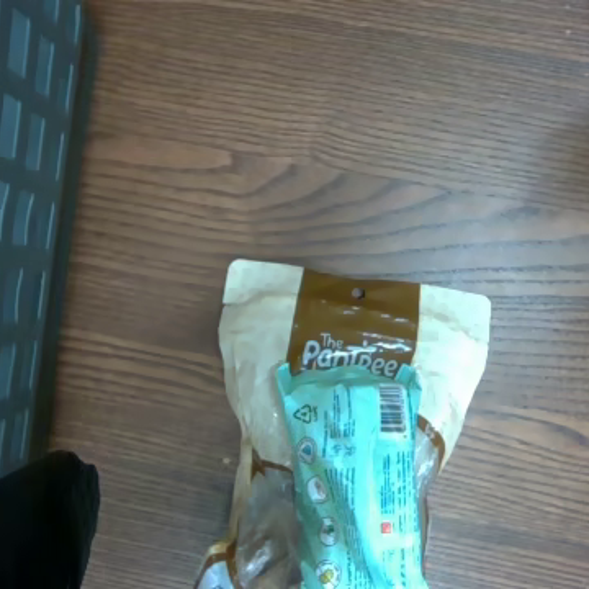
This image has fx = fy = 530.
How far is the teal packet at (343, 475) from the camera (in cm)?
26.7
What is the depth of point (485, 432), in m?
0.31
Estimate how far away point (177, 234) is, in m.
0.32
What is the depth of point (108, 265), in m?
0.32
